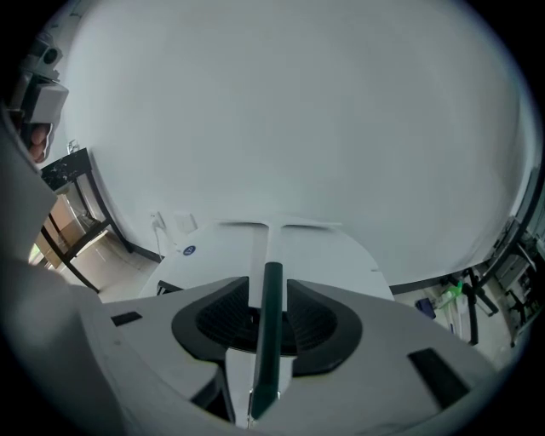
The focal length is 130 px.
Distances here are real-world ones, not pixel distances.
- spatial distance pixel (376, 238) to pixel (178, 147): 64.0 cm.
- camera depth of pixel (376, 238): 32.8 cm.
- pixel (152, 210) z-depth: 43.7 cm.
- range to pixel (192, 134): 26.5 cm.
- pixel (283, 126) z-depth: 23.1 cm.
